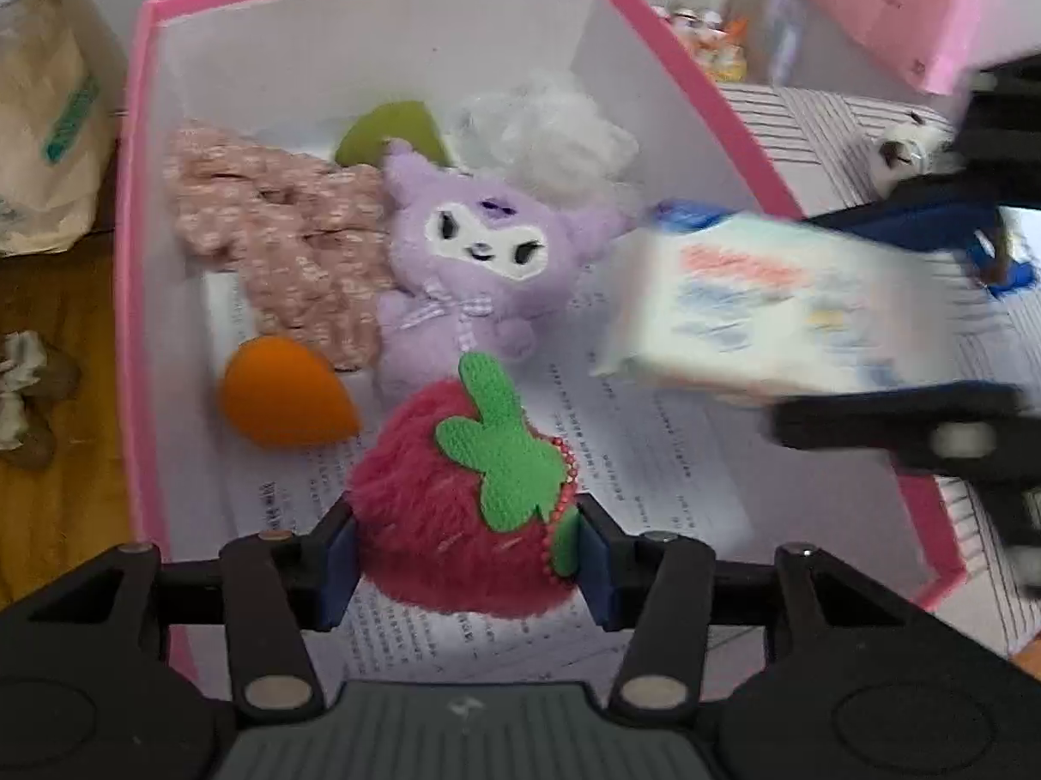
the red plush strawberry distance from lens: 0.135 meters
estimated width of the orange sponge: 0.053 meters
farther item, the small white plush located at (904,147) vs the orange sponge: the small white plush
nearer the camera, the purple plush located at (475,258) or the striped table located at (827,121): the purple plush
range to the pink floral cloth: 0.226 meters
